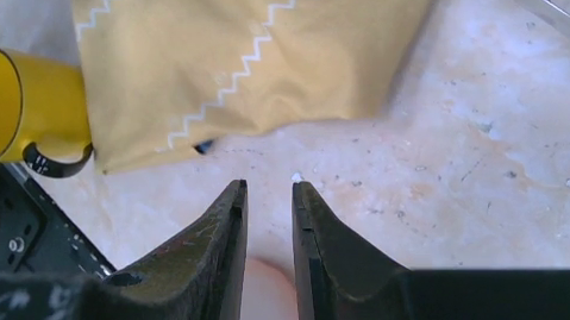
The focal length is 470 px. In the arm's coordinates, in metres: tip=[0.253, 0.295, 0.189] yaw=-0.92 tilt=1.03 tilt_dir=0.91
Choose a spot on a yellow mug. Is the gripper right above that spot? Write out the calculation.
Yellow mug: at (29, 121)
Spot straight below the gripper: (378, 182)
Offset right in the picture ~ -0.232 m
Offset up in the picture ~ 0.042 m
Picture right, in the arm's axes = (cos(yaw), sin(yaw)) = (cos(-0.92), sin(-0.92)) = (0.606, -0.796)
Picture up, in the arm's axes = (-sin(yaw), cos(yaw)) = (0.796, 0.606)
Move = offset right * picture right + offset up * picture up = -0.232 * (0.606, -0.796) + 0.042 * (0.796, 0.606) = (-0.107, 0.210) m
Goal = tip + move = (0.253, 0.295) + (-0.107, 0.210) = (0.146, 0.505) m
Length of the move = sqrt((-0.107)**2 + 0.210**2) = 0.236 m
Lined up (within 0.02 m)? 0.236 >= 0.02, so no
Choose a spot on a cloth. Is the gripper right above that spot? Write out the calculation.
Cloth: at (280, 20)
Spot straight below the gripper: (378, 182)
Offset right in the picture ~ -0.059 m
Offset up in the picture ~ 0.109 m
Picture right, in the arm's axes = (cos(yaw), sin(yaw)) = (cos(-0.92), sin(-0.92)) = (0.606, -0.796)
Picture up, in the arm's axes = (-sin(yaw), cos(yaw)) = (0.796, 0.606)
Move = offset right * picture right + offset up * picture up = -0.059 * (0.606, -0.796) + 0.109 * (0.796, 0.606) = (0.051, 0.113) m
Goal = tip + move = (0.253, 0.295) + (0.051, 0.113) = (0.304, 0.408) m
Length of the move = sqrt(0.051**2 + 0.113**2) = 0.124 m
Lined up (within 0.02 m)? 0.124 >= 0.02, so no
